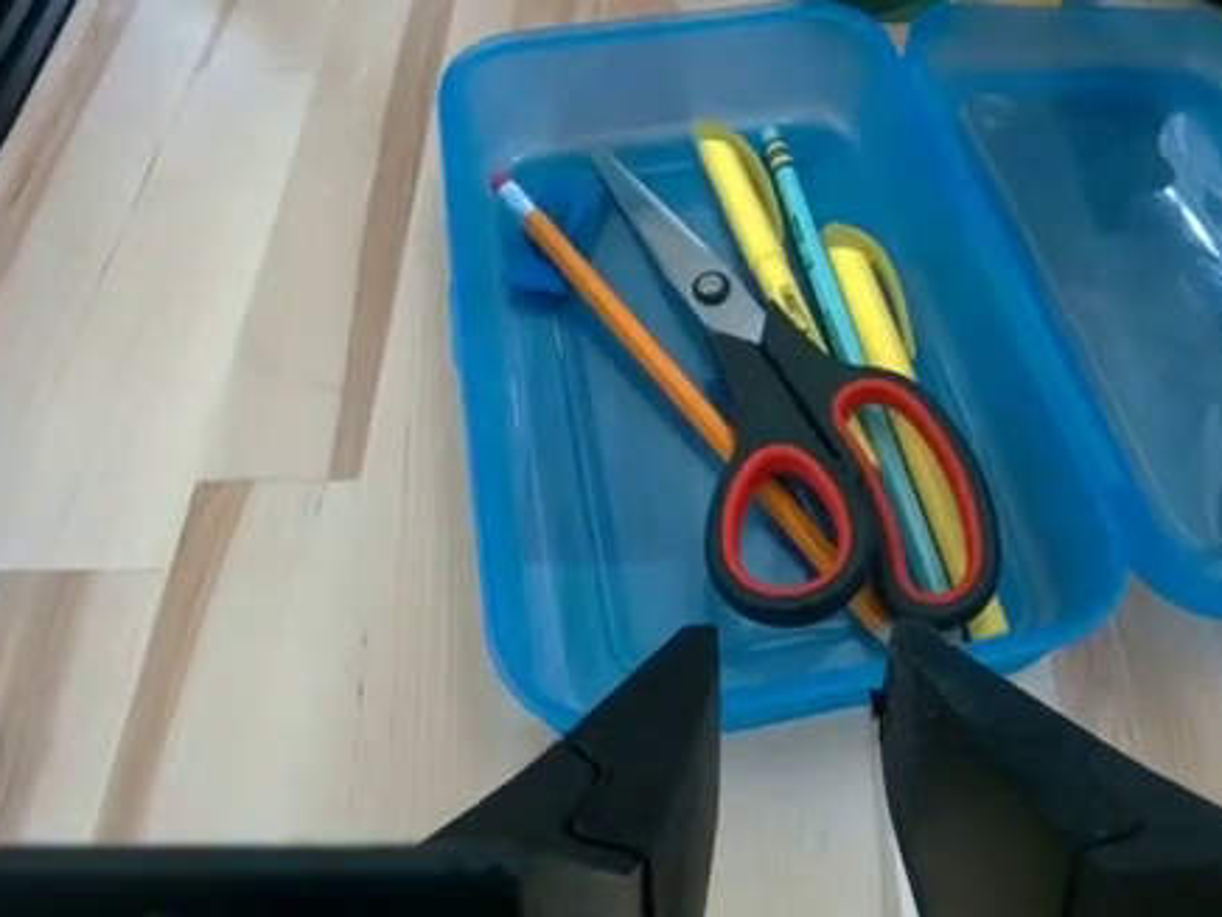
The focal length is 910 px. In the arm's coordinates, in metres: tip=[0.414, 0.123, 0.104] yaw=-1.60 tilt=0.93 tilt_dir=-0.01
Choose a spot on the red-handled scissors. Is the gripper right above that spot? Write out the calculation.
Red-handled scissors: at (831, 489)
Where the gripper would land: (765, 857)
Gap right in the picture ≈ 0.018 m
Gap up in the picture ≈ 0.081 m
Picture right, in the arm's axes = (cos(yaw), sin(yaw)) = (cos(-1.60), sin(-1.60)) = (-0.029, -1.000)
Picture up, in the arm's axes = (-sin(yaw), cos(yaw)) = (1.000, -0.029)
Move = gap right * picture right + gap up * picture up = 0.018 * (-0.029, -1.000) + 0.081 * (1.000, -0.029) = (0.080, -0.020) m
New position = tip + move = (0.414, 0.123) + (0.080, -0.020) = (0.494, 0.103) m
Distance to move = sqrt(0.080^2 + (-0.020)^2) = 0.082 m
Lined up (within 0.02 m)? 0.082 >= 0.02, so no
